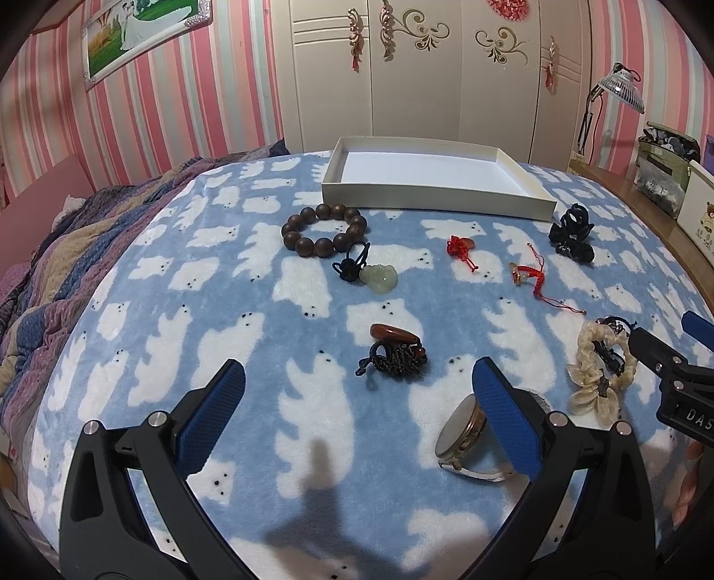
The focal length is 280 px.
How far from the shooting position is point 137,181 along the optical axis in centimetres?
164.8

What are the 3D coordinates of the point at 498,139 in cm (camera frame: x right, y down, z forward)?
(67.3, -68.7, 104.9)

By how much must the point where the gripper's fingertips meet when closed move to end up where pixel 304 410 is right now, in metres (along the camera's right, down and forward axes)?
(-0.033, 0.045, 0.030)

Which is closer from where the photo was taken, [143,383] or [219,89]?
[143,383]

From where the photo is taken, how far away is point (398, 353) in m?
0.17

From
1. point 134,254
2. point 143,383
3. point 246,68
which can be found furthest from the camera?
point 246,68

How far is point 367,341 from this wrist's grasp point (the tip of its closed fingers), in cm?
6.9

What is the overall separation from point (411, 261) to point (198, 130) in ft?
6.51

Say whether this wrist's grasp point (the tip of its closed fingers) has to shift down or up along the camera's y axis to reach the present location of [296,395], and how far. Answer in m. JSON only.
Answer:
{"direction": "down", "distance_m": 0.037}

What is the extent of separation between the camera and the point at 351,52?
81.6cm

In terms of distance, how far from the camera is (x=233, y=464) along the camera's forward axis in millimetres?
130

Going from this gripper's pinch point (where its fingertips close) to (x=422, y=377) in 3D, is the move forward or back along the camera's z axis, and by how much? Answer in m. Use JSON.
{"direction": "forward", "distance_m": 0.044}

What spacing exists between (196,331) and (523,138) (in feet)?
4.78

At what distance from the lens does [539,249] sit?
274mm

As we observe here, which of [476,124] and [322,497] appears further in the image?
[476,124]

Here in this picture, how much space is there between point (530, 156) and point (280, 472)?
1.52 meters

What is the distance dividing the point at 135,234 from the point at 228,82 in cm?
122.7

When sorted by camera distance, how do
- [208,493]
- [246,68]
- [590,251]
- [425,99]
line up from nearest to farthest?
[208,493] → [590,251] → [425,99] → [246,68]

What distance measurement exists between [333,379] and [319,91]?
45.80 inches

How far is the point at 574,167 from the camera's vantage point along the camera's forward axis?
0.62 metres

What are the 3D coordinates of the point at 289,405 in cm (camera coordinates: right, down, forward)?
(-4.3, 7.8, 16.2)

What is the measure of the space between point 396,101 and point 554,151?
2.847 feet

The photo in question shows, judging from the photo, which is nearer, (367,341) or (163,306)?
(367,341)

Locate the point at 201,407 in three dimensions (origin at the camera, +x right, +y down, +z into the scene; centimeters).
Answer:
(-5.0, 4.0, 7.2)

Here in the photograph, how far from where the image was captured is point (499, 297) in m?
0.22

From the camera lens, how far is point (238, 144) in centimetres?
159.1

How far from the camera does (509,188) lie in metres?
0.39
